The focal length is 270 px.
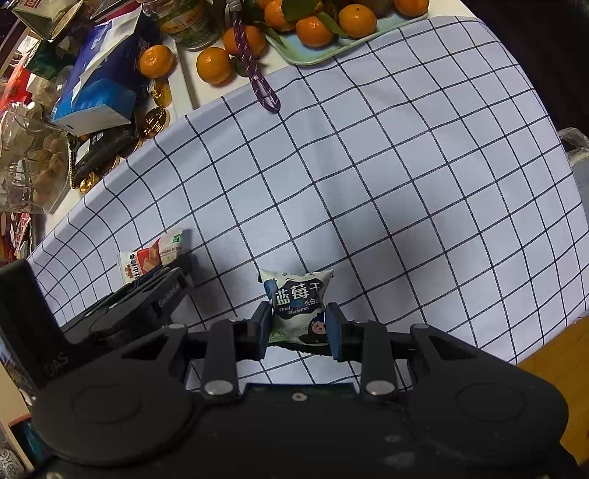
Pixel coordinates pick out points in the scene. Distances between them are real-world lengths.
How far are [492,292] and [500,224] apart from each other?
0.064 m

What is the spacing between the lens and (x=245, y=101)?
241mm

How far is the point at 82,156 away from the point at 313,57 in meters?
0.314

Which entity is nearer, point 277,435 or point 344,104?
point 277,435

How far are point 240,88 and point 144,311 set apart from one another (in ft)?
0.717

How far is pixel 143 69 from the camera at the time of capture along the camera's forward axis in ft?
0.740

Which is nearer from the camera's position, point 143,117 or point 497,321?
point 497,321

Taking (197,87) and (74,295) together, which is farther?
(74,295)

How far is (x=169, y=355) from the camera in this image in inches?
2.60

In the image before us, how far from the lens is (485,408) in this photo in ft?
0.136

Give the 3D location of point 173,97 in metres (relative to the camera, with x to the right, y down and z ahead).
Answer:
(-0.140, -0.158, 0.249)

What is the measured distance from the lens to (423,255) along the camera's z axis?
221mm

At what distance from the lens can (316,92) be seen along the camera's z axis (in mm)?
236

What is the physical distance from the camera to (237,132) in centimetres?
25.2

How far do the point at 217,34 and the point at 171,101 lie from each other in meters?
0.102

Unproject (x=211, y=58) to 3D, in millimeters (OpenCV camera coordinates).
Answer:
(-90, -185, 222)

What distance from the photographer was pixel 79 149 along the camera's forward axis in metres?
0.272

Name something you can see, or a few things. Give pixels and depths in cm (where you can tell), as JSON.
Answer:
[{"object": "purple cord", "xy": [257, 79]}, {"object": "dried blueberry packet", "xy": [297, 301], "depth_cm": 13.8}, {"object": "cloth", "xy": [405, 184], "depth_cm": 22.4}]
